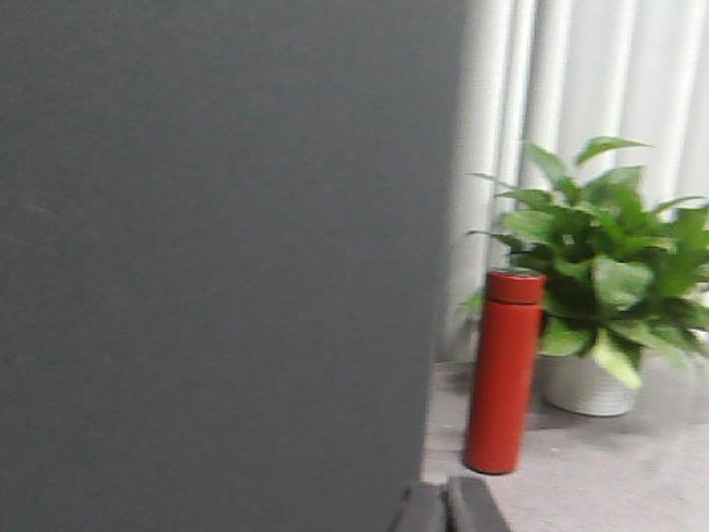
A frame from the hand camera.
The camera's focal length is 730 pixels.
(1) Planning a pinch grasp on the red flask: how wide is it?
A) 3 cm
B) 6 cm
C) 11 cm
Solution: B
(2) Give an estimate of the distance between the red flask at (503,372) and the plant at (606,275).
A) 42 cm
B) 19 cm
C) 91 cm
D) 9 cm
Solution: B
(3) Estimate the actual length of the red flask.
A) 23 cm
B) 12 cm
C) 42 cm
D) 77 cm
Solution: A
